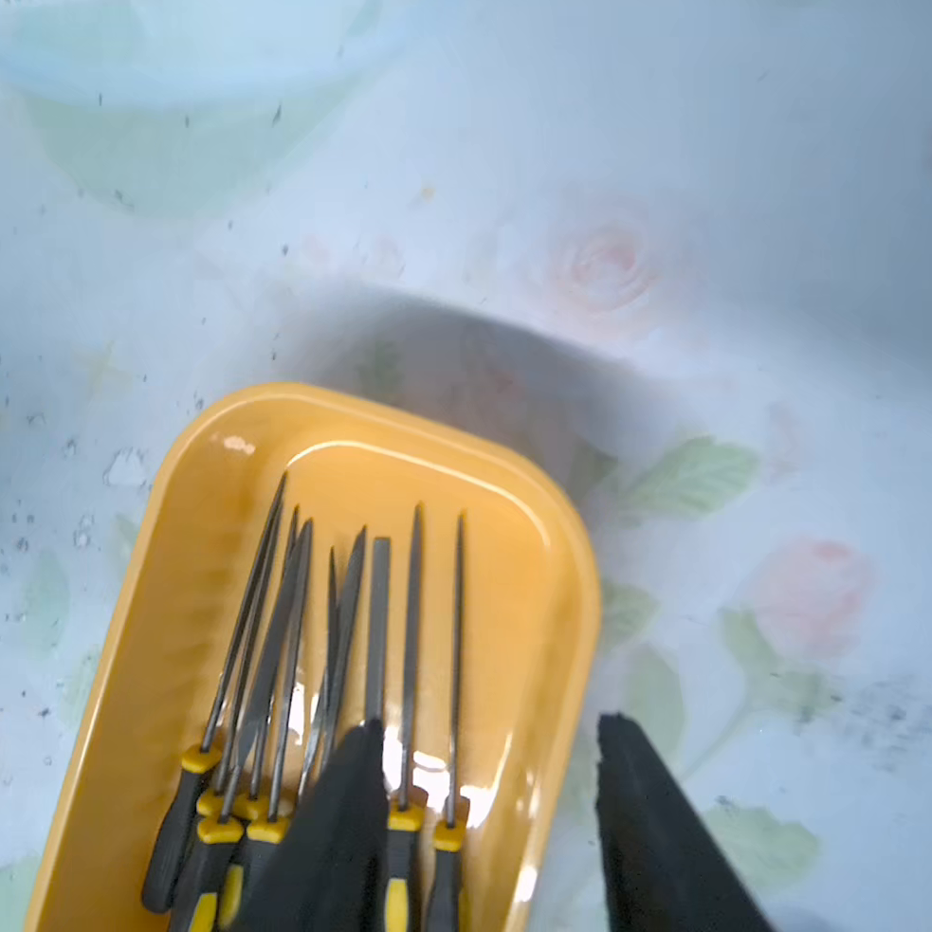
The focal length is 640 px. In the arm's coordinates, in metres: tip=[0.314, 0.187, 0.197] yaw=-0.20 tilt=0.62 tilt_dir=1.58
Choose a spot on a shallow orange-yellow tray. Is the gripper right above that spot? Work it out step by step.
Shallow orange-yellow tray: pixel (368, 460)
Where the gripper would land: (539, 577)
Gap right in the picture ~ -0.075 m
Gap up in the picture ~ 0.045 m
Picture right, in the arm's axes = (cos(yaw), sin(yaw)) = (cos(-0.20), sin(-0.20)) = (0.980, -0.199)
Picture up, in the arm's axes = (-sin(yaw), cos(yaw)) = (0.199, 0.980)
Move = gap right * picture right + gap up * picture up = -0.075 * (0.980, -0.199) + 0.045 * (0.199, 0.980) = (-0.065, 0.059) m
Target = tip + move = (0.314, 0.187) + (-0.065, 0.059) = (0.249, 0.246) m
Distance to move = sqrt((-0.065)**2 + 0.059**2) = 0.088 m
Lined up (within 0.02 m)? 0.088 >= 0.02, so no
